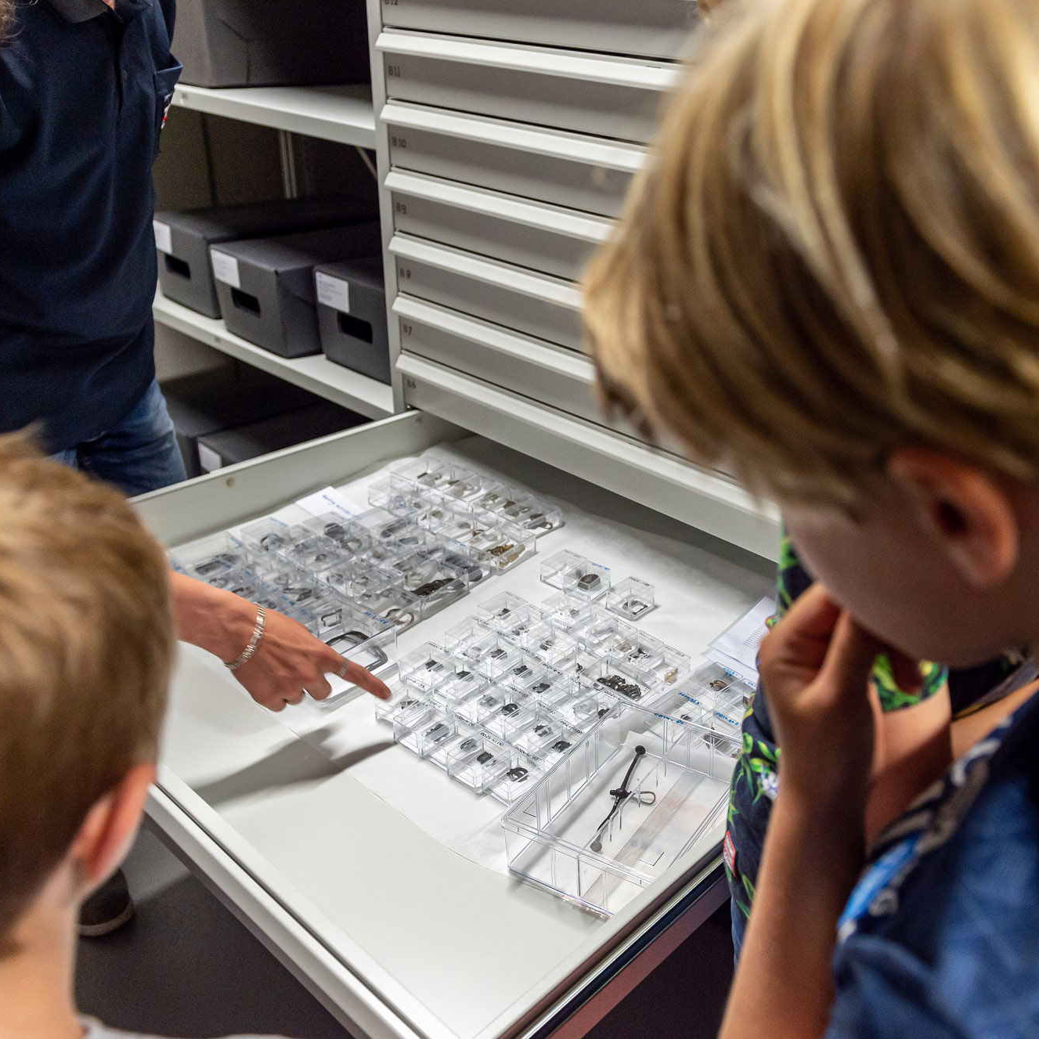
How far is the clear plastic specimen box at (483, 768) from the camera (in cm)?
95.8
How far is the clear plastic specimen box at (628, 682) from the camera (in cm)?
106.0
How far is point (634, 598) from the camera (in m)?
1.200
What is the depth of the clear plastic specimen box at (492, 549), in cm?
130.5
